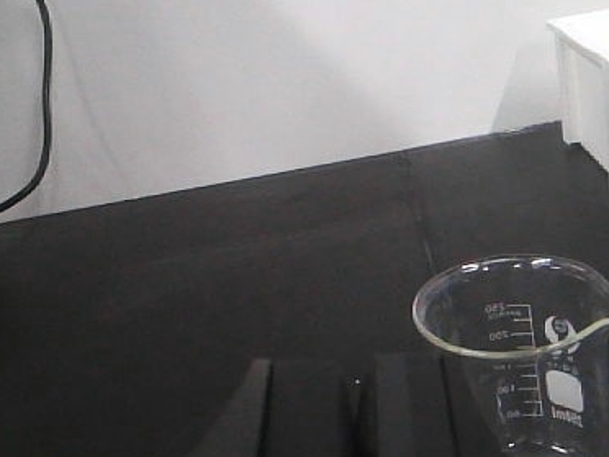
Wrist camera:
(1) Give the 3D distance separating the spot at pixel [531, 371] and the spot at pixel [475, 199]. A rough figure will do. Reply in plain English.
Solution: They're about 38 cm apart.
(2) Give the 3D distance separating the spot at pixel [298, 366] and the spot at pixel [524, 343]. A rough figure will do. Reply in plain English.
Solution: They're about 27 cm apart.
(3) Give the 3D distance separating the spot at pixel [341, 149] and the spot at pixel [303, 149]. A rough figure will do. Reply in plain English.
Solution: They're about 4 cm apart.
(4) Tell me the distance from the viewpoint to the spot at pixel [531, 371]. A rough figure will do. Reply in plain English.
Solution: 30 cm, roughly.
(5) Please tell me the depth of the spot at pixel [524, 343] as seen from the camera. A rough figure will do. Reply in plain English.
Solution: Roughly 36 cm from the viewpoint.
